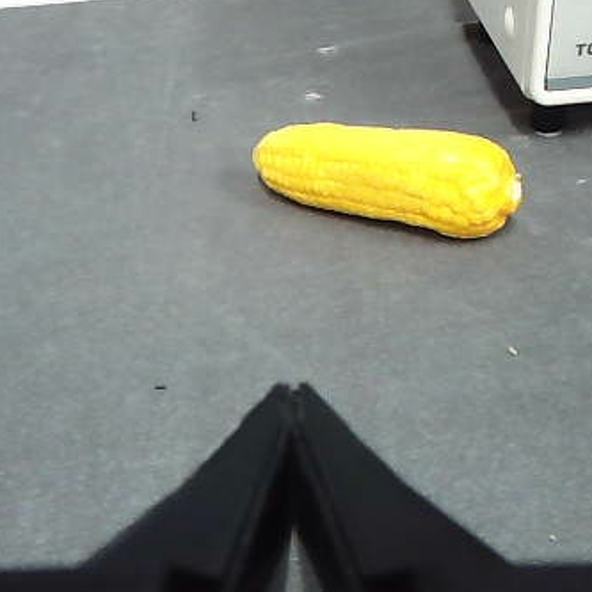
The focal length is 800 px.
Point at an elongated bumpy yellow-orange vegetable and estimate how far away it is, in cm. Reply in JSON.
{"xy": [452, 184], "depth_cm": 34.3}
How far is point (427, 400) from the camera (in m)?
0.285
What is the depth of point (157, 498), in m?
0.260
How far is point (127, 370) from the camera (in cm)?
31.0
